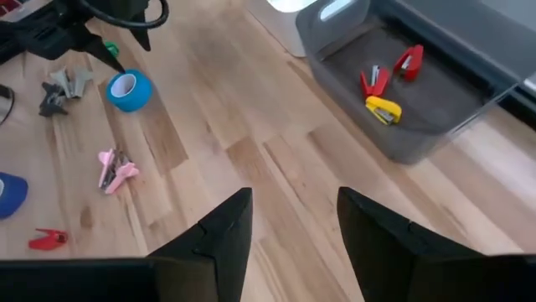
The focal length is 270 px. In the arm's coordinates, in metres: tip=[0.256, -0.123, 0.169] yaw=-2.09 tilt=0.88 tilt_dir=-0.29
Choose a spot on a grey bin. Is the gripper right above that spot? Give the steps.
Grey bin: pixel (362, 38)
Where the gripper would land: (331, 255)
Gap right in the image ≈ 0.067 m
Gap up in the image ≈ 0.268 m
Image right, in the arm's axes = (cos(yaw), sin(yaw)) = (cos(-2.09), sin(-2.09)) = (-0.496, -0.868)
Image up, in the arm's axes = (-sin(yaw), cos(yaw)) = (0.868, -0.496)
Move = gap right * image right + gap up * image up = 0.067 * (-0.496, -0.868) + 0.268 * (0.868, -0.496) = (0.199, -0.191) m
Goal = tip + move = (0.256, -0.123) + (0.199, -0.191) = (0.455, -0.314) m
Distance to move = sqrt(0.199^2 + (-0.191)^2) = 0.276 m
Lined up (within 0.02 m)? 0.276 >= 0.02, so no
